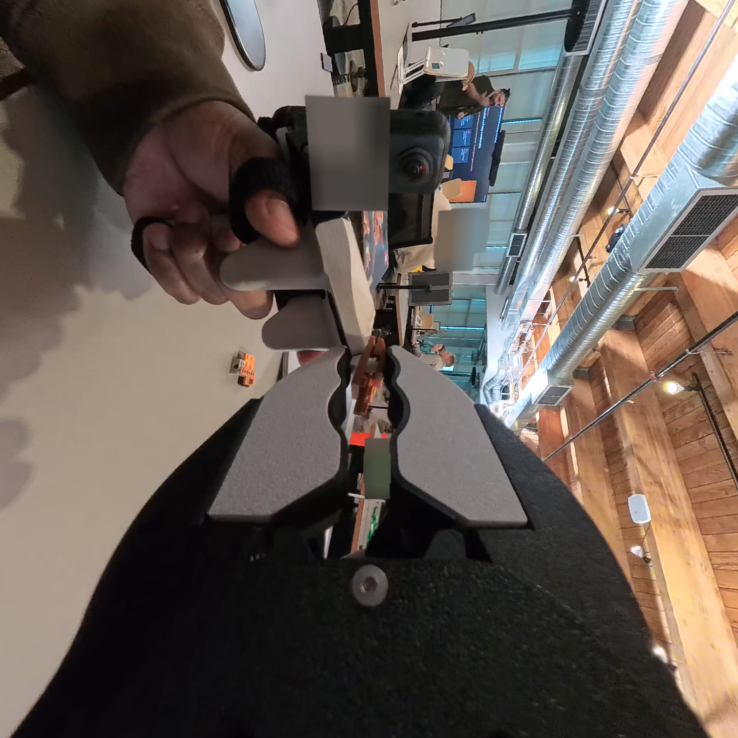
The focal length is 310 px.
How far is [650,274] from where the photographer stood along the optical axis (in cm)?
265.1

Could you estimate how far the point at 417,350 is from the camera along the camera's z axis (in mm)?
4462

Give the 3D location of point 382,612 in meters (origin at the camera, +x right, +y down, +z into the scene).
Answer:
(0.002, 0.037, 0.047)

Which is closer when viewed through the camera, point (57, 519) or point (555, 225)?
point (57, 519)

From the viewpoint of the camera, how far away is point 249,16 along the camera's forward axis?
12.06 inches

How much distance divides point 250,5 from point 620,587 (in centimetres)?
49.6

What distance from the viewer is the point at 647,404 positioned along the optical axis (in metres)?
3.391

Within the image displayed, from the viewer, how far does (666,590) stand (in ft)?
8.540

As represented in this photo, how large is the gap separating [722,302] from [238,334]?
370.3 cm

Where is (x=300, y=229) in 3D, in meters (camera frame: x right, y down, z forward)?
(-0.030, -0.062, 0.136)

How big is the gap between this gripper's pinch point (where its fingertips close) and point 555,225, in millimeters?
6115

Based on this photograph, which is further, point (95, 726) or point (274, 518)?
point (274, 518)

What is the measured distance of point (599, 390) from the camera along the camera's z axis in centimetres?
456.0

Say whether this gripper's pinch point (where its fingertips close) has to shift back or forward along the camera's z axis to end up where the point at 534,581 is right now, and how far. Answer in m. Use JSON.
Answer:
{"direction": "back", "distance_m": 0.090}

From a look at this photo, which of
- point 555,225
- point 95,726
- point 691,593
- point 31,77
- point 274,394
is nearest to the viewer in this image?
point 95,726

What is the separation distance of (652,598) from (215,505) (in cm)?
499.6

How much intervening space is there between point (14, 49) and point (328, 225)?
0.165 m

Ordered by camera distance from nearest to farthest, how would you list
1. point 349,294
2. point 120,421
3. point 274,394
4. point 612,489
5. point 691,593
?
point 274,394
point 349,294
point 120,421
point 691,593
point 612,489

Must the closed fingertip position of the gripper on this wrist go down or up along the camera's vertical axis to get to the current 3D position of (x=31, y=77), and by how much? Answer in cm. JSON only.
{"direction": "up", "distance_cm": 13.6}

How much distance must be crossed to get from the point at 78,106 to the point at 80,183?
4.5 cm

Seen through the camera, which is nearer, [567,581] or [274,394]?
[567,581]

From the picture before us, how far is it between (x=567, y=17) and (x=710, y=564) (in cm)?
449.3

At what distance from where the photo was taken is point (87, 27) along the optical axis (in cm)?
13.5

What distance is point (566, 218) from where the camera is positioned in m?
4.630

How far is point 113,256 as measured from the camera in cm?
20.0

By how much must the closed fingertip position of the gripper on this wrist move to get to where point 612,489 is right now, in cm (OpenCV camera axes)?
(323.1, 160.2, 396.4)

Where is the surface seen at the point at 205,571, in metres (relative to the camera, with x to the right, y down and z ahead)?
(-0.029, 0.036, 0.054)
